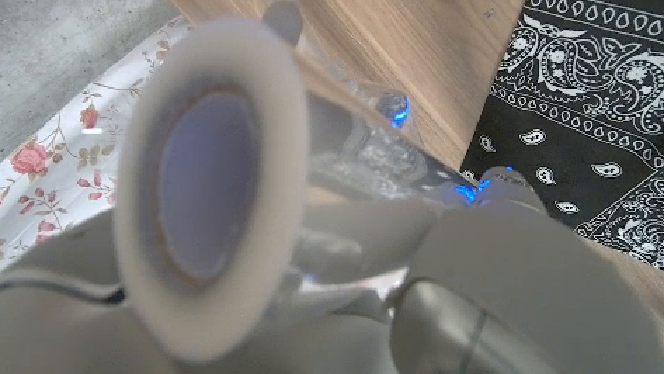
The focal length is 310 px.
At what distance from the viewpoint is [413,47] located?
34.6 centimetres

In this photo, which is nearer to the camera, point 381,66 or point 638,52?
point 638,52

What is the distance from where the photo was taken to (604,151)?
0.300 m

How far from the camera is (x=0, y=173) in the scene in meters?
0.532

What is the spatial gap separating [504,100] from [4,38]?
73.5cm

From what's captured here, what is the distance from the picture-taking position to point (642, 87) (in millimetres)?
250

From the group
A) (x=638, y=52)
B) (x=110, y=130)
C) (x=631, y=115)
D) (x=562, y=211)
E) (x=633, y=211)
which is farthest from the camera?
(x=110, y=130)

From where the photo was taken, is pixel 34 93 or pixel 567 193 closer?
pixel 567 193

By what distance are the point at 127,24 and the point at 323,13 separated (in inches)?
21.87

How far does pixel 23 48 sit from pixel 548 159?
0.810 m

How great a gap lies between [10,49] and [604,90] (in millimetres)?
813

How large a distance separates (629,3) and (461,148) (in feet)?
0.685

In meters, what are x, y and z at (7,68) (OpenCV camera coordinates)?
(-0.570, -0.193, 0.515)

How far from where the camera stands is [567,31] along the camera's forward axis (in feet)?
0.822

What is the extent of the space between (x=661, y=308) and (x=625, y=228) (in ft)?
0.459

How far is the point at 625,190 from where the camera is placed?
315mm

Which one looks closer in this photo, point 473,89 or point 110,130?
point 473,89

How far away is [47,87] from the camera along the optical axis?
2.039 feet

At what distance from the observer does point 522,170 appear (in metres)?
0.366

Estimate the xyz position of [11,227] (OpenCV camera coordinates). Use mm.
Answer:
(-561, 65, 519)

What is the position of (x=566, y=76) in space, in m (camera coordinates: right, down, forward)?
(0.199, -0.087, 0.274)

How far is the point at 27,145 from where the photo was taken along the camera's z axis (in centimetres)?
55.0

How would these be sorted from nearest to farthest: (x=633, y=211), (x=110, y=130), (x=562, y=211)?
(x=633, y=211), (x=562, y=211), (x=110, y=130)
